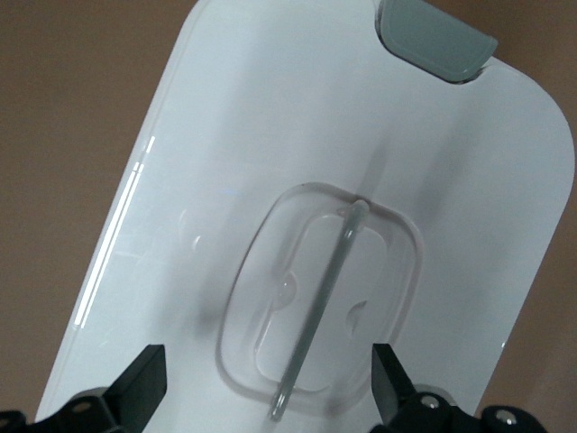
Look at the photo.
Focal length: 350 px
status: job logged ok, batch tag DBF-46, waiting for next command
Estimate the true distance between the point at (504, 148) and the glossy white plastic box lid at (297, 161). A rough figure will do.
=> approx. 12 centimeters
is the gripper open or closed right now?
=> it's open, with a wide gap between the two black fingers.
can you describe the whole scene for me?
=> a shiny white piece with rounded corners sits at an angle on a plain brown surface, with a grey-green tab at its top edge. a clear rounded shape with a rod-like bar across it is in the middle. two black gripper fingers poke in from the bottom of the view.
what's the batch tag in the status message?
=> the batch tag is DBF-46.
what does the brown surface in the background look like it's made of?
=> maybe cardboard or smooth board, hard to tell
